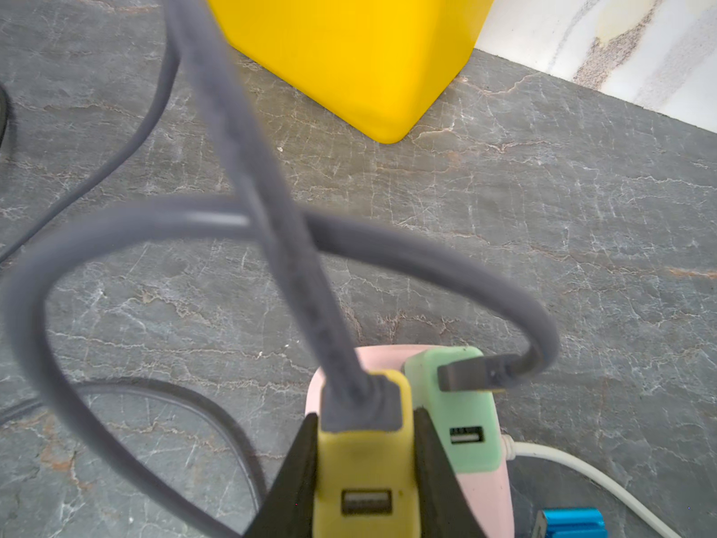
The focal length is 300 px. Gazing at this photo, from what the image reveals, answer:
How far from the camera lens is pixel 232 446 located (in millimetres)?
161

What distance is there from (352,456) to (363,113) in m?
0.216

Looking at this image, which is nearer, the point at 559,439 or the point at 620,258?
the point at 559,439

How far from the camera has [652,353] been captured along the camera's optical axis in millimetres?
202

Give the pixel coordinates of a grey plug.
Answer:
(361, 404)

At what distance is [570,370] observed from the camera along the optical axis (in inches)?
7.63

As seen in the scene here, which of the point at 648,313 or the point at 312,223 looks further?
the point at 648,313

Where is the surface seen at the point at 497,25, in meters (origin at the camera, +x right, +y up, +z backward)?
(0.145, 0.237, -0.308)

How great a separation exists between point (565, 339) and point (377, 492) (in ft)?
0.601

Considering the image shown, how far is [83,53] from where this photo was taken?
0.259 metres

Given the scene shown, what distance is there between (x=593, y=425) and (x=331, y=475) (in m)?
0.187

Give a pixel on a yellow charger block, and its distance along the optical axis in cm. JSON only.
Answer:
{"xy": [363, 471], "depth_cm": 7.5}

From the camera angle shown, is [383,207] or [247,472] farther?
[383,207]

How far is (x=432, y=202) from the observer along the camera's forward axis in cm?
23.2

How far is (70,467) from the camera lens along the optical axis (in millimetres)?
155

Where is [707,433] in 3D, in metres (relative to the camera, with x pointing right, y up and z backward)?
(0.215, -0.095, -0.186)

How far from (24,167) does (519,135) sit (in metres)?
0.386

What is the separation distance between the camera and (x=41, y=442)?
0.157 meters

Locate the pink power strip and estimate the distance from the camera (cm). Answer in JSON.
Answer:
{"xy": [490, 493], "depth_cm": 13.6}

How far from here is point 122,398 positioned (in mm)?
167
